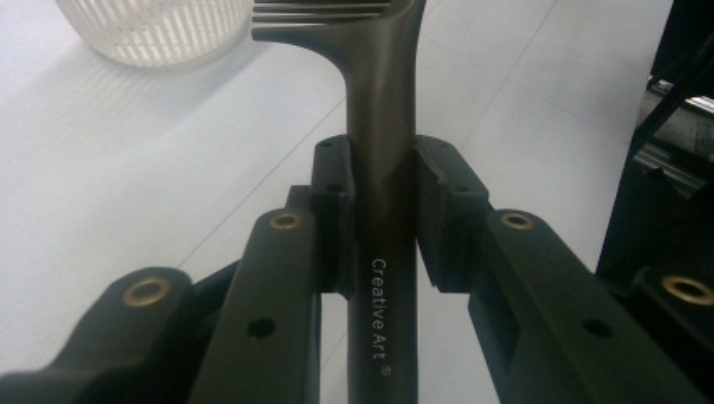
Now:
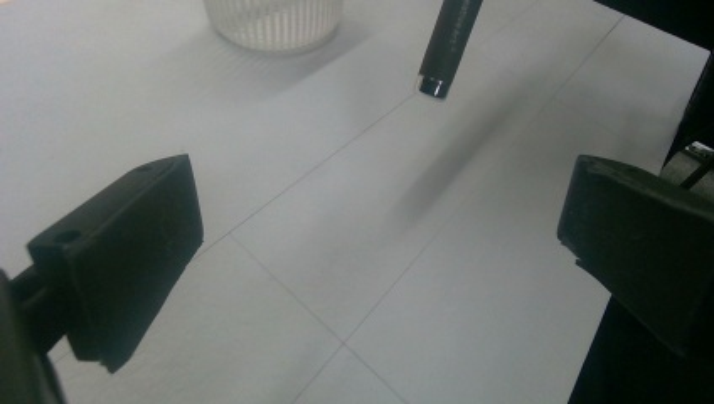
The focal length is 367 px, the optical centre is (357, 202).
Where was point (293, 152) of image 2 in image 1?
[200, 198]
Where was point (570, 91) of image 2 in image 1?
[524, 69]
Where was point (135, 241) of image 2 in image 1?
on the gripper
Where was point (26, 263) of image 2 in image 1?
out of view
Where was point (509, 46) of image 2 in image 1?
[453, 20]
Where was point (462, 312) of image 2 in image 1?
hidden
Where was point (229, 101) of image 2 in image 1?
[116, 142]
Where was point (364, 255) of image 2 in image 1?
hidden
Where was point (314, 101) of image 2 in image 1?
[223, 126]
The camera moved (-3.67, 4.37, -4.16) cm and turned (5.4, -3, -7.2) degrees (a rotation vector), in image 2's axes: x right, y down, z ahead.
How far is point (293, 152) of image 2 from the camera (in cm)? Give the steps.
In image 1: (200, 198)
Lens distortion: small
With the camera's turn undone = (200, 198) rotated by (-5.4, 3, 7.2) degrees = (222, 214)
Disparity in x = 222 − 293 = -71 px
Pixels from centre = 222 − 357 = -135 px
Depth = (focal length × move right − pixels from centre × move ahead) ÷ disparity = (367 × (-3.67) − (-135) × (-4.16)) ÷ (-71) = (-1346.89 − 561.6) ÷ (-71) = -1908.49 ÷ (-71) = 26.9 cm
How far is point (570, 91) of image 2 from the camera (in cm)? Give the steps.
In image 1: (524, 69)
Lens distortion: small
With the camera's turn undone = (524, 69) rotated by (-5.4, 3, 7.2) degrees = (556, 127)
Disparity in y = 127 − 91 = 36 px
Pixels from centre = 127 − 202 = -75 px
Depth = (focal length × move down − pixels from centre × move ahead) ÷ disparity = (367 × 4.37 − (-75) × (-4.16)) ÷ 36 = (1603.79 − 312) ÷ 36 = 1291.79 ÷ 36 = 35.9 cm
